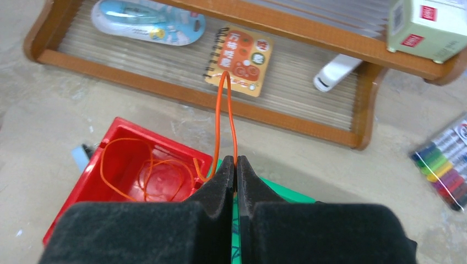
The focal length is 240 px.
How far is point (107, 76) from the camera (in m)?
0.334
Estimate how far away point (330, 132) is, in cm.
34.3
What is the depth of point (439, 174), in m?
0.352
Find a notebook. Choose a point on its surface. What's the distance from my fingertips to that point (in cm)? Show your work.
Where the fingertips would meet: pixel (235, 160), depth ≈ 15.0 cm
Notebook: pixel (240, 56), depth ≈ 35.4 cm
Ahead = object depth − fingertip depth = 35.4 − 15.0 = 20.4 cm
Right of the fingertips ≈ 0.6 cm
Down from the fingertips ≈ -13.3 cm
Total distance = √(ahead² + right² + down²) = √(20.4² + 0.6² + (-13.3)²) = 24.4 cm
